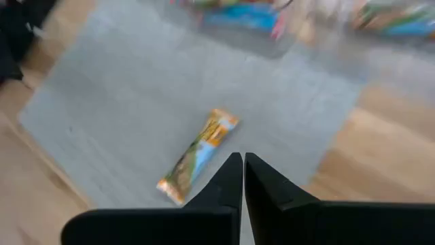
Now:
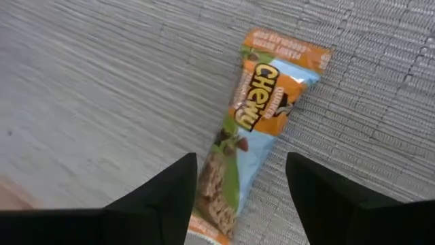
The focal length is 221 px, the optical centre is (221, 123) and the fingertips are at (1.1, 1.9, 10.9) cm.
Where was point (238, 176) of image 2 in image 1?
[194, 161]
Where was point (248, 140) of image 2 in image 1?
[203, 145]
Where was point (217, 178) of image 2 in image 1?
[185, 161]
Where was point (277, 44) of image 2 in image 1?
[221, 112]
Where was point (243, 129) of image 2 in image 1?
[202, 141]
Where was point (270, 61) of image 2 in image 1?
[219, 119]
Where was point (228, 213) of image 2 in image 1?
[186, 179]
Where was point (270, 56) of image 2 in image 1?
[219, 118]
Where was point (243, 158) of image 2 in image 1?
[199, 153]
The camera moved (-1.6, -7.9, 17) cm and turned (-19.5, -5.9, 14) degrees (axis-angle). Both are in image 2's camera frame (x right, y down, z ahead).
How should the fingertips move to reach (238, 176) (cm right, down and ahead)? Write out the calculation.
In image 1: (194, 161)
Lens distortion: small
Corrected for the turn = (194, 161) rotated by (19.5, 5.9, -14) degrees = (218, 88)
Shift in y = 88 - 176 = -88 px
Pixels from centre = 88 - 123 = -35 px
Depth = (focal length * move down - pixels from centre * move ahead) / shift = (221 * (-7.9) - (-35) * 17) / (-88) = (-1745.9 - (-595)) / (-88) = -1150.9 / (-88) = 13.1 cm
Right of the camera = (x - centre x) * depth / focal length = (238 - 221) * 13.1 / 221 = 1.0 cm
Down from the camera = (y - centre y) * depth / focal length = (176 - 123) * 13.1 / 221 = 3.1 cm
From the fingertips = (right, down, depth) - fingertips = (1.0, 3.1, 13.1) - (1.1, 1.9, 10.9) = (-0.1, 1.2, 2.2) cm
Would closing now pinch that exact spot? no
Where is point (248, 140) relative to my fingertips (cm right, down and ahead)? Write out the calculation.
In image 1: (203, 145)
Lens distortion: small
Corrected for the turn = (203, 145) rotated by (19.5, 5.9, -14) degrees = (222, 70)
Shift in y = 70 - 140 = -70 px
Pixels from centre = 70 - 123 = -53 px
Depth = (focal length * move down - pixels from centre * move ahead) / shift = (221 * (-7.9) - (-53) * 17) / (-70) = (-1745.9 - (-901)) / (-70) = -844.9 / (-70) = 12.1 cm
Right of the camera = (x - centre x) * depth / focal length = (248 - 221) * 12.1 / 221 = 1.5 cm
Down from the camera = (y - centre y) * depth / focal length = (140 - 123) * 12.1 / 221 = 0.9 cm
From the fingertips = (right, down, depth) - fingertips = (1.5, 0.9, 12.1) - (1.1, 1.9, 10.9) = (0.4, -1.0, 1.2) cm
Would closing now pinch that exact spot? maybe
